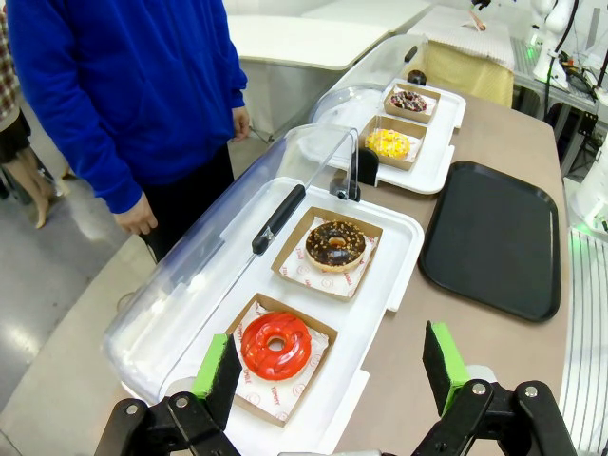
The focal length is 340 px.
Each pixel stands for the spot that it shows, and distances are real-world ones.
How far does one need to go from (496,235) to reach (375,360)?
0.334 m

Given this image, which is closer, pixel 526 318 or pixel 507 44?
pixel 526 318

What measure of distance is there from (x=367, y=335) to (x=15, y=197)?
9.658 feet

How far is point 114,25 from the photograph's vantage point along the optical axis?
1.500ft

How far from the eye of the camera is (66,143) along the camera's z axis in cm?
53.0

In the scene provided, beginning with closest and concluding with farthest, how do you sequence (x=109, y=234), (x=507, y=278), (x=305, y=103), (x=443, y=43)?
(x=507, y=278)
(x=443, y=43)
(x=109, y=234)
(x=305, y=103)

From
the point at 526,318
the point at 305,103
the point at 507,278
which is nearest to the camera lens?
the point at 526,318

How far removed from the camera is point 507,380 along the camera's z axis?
398mm

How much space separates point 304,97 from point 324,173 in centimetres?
149.4

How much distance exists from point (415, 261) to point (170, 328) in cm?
37.1

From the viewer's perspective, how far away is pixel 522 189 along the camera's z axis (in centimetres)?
64.4

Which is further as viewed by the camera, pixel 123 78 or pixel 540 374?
pixel 123 78

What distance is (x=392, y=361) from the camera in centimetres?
43.5

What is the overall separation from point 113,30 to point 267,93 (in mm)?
1340

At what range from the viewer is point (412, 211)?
611mm

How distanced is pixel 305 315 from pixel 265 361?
0.274 feet

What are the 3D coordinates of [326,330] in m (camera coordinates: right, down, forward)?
(0.029, 0.127, 0.440)

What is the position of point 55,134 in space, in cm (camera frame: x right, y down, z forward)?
(-47.1, -18.7, 51.4)

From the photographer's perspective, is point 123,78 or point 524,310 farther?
point 123,78

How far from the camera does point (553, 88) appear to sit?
113.0 centimetres

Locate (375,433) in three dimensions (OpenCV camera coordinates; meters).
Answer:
(0.089, 0.249, 0.372)

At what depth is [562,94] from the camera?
1.108 metres

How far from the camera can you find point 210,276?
1.045ft
